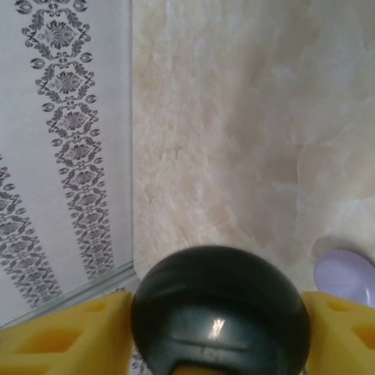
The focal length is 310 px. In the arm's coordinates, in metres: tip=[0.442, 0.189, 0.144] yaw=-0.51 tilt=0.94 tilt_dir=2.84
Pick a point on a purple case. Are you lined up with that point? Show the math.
Purple case: pixel (349, 277)
Going straight down, the gripper lands at: (217, 306)
Error right in the picture ~ -0.006 m (measured in the arm's xy plane; from this camera angle, the point appears right of the landing spot)
Error up in the picture ~ -0.075 m (measured in the arm's xy plane; from this camera angle, the point appears above the landing spot)
Picture right, in the arm's axes = (cos(yaw), sin(yaw)) = (cos(-0.51), sin(-0.51)) = (0.873, -0.488)
Picture up, in the arm's axes = (-sin(yaw), cos(yaw)) = (0.488, 0.873)
Move = error right * picture right + error up * picture up = -0.006 * (0.873, -0.488) + (-0.075) * (0.488, 0.873) = (-0.042, -0.063) m
New position = tip + move = (0.442, 0.189) + (-0.042, -0.063) = (0.400, 0.126) m
Distance to move = sqrt((-0.042)**2 + (-0.063)**2) = 0.076 m
Lined up (within 0.02 m)? 0.076 >= 0.02, so no
